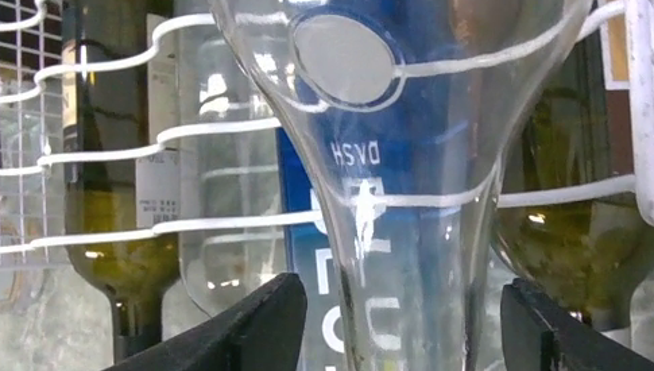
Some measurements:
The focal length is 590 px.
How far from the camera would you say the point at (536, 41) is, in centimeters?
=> about 10.6 centimeters
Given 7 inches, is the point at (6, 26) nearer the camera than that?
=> no
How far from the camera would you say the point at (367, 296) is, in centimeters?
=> about 11.8 centimeters
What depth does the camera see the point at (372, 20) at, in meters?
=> about 0.103 meters
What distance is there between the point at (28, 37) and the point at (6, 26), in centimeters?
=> about 2.3 centimeters
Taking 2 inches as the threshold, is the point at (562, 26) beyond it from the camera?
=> yes
